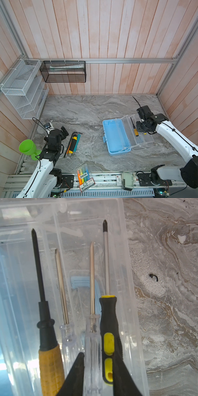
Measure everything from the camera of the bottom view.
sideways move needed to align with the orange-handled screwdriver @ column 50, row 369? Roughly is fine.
4 centimeters left

